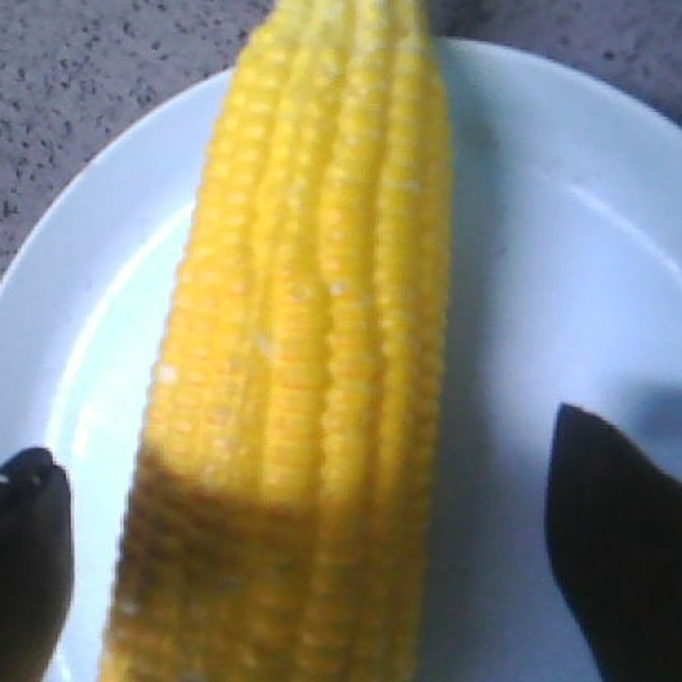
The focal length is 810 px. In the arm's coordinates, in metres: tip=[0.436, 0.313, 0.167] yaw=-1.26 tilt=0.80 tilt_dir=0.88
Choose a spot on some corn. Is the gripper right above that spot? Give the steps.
Corn: at (272, 565)
Where the gripper would land: (318, 501)
Error right in the image ≈ -0.005 m
Error up in the image ≈ -0.008 m
Image right, in the arm's axes = (cos(yaw), sin(yaw)) = (cos(-1.26), sin(-1.26)) = (0.306, -0.952)
Image up, in the arm's axes = (-sin(yaw), cos(yaw)) = (0.952, 0.306)
Move = error right × image right + error up × image up = -0.005 × (0.306, -0.952) + (-0.008) × (0.952, 0.306) = (-0.009, 0.002) m
Goal = tip + move = (0.436, 0.313) + (-0.009, 0.002) = (0.427, 0.315) m
Length of the move = √((-0.009)² + 0.002²) = 0.009 m
Lined up (within 0.02 m)? 0.009 < 0.02, so yes
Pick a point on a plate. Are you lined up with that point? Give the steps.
Plate: at (630, 285)
Where the gripper would land: (318, 501)
Error right in the image ≈ 0.040 m
Error up in the image ≈ 0.036 m
Image right, in the arm's axes = (cos(yaw), sin(yaw)) = (cos(-1.26), sin(-1.26)) = (0.306, -0.952)
Image up, in the arm's axes = (-sin(yaw), cos(yaw)) = (0.952, 0.306)
Move = error right × image right + error up × image up = 0.040 × (0.306, -0.952) + 0.036 × (0.952, 0.306) = (0.047, -0.027) m
Goal = tip + move = (0.436, 0.313) + (0.047, -0.027) = (0.483, 0.286) m
Length of the move = √(0.047² + (-0.027)²) = 0.054 m
Lined up (within 0.02 m)? 0.054 ≥ 0.02, so no
